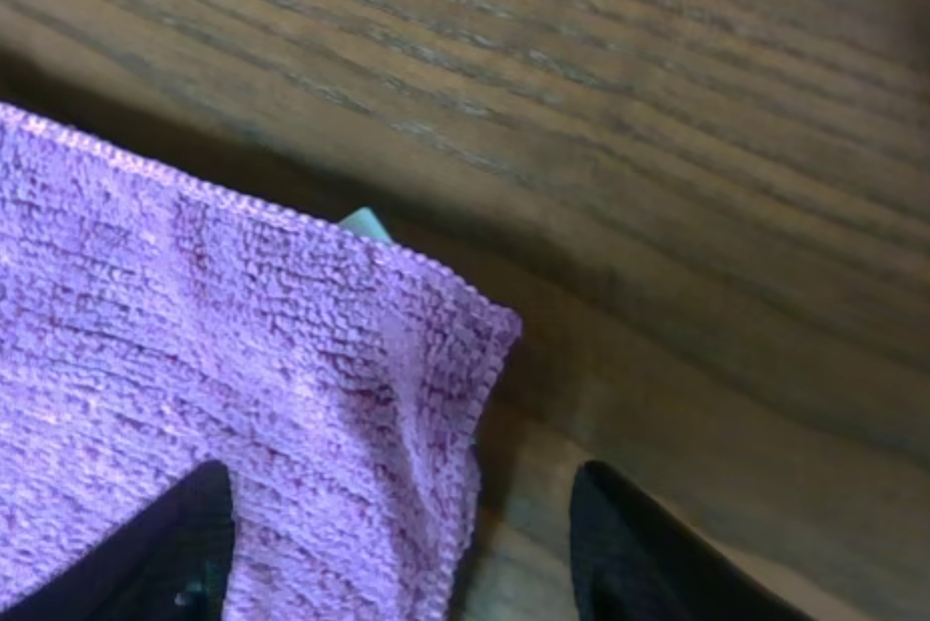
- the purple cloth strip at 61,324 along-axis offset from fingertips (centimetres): 4.4
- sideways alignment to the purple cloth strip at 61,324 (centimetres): left 6.8
